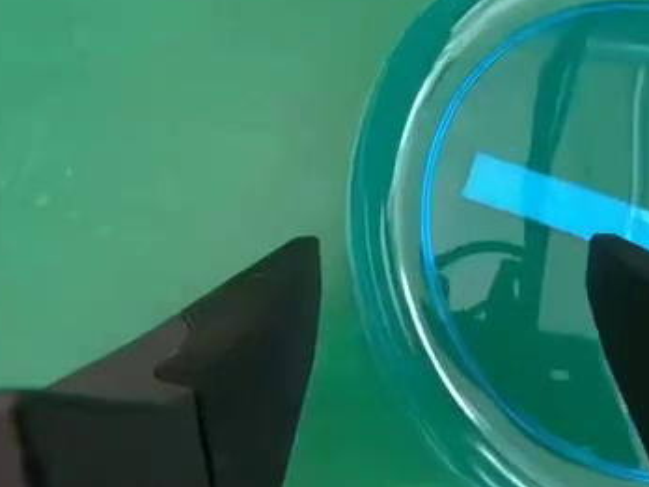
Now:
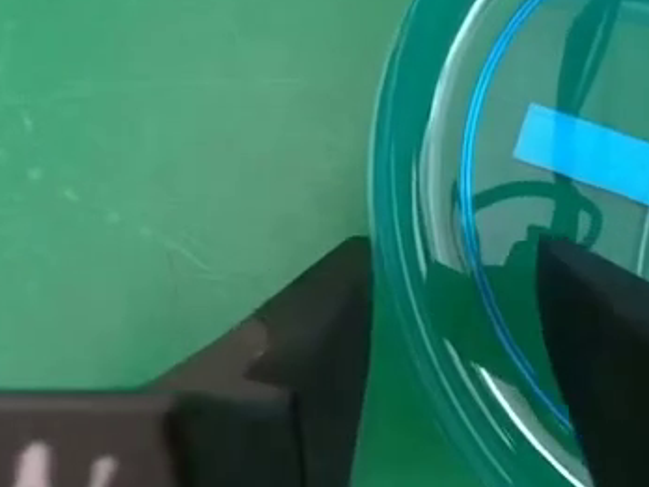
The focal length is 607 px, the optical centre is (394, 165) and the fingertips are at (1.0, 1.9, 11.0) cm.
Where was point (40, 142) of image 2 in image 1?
[78, 190]
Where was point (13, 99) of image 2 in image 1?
[57, 154]
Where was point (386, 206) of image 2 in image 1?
[361, 239]
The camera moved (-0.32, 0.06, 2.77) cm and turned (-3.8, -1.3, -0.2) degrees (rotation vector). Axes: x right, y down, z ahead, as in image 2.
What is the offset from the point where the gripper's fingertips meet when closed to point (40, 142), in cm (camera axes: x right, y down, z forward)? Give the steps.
Same point in image 1: (78, 190)
Lens distortion: small
Corrected for the turn = (78, 190) rotated by (3.8, 1.3, 0.2) degrees = (95, 149)
Shift in x = 95 - 40 = 55 px
Pixels from centre = 95 - 394 = -299 px
Depth = (focal length * move right - pixels from centre * move ahead) / shift = (607 * (-0.32) - (-299) * 2.77) / 55 = (-194.24 - (-828.23)) / 55 = 633.99 / 55 = 11.5 cm
Right of the camera = (x - centre x) * depth / focal length = (40 - 394) * 11.5 / 607 = -6.7 cm
Down from the camera = (y - centre y) * depth / focal length = (142 - 165) * 11.5 / 607 = -0.4 cm
Offset = (right, down, depth) - fingertips = (-6.7, -0.4, 11.5) - (1.0, 1.9, 11.0) = (-7.7, -2.3, 0.5) cm
Would the fingertips close on that exact spot? no
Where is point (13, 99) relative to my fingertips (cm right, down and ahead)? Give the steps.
Same point in image 1: (57, 154)
Lens distortion: small
Corrected for the turn = (57, 154) rotated by (3.8, 1.3, 0.2) degrees = (74, 113)
Shift in x = 74 - 13 = 61 px
Pixels from centre = 74 - 394 = -320 px
Depth = (focal length * move right - pixels from centre * move ahead) / shift = (607 * (-0.32) - (-320) * 2.77) / 61 = (-194.24 - (-886.4)) / 61 = 692.16 / 61 = 11.3 cm
Right of the camera = (x - centre x) * depth / focal length = (13 - 394) * 11.3 / 607 = -7.1 cm
Down from the camera = (y - centre y) * depth / focal length = (99 - 165) * 11.3 / 607 = -1.2 cm
Offset = (right, down, depth) - fingertips = (-7.1, -1.2, 11.3) - (1.0, 1.9, 11.0) = (-8.1, -3.1, 0.3) cm
Would the fingertips close on that exact spot? no
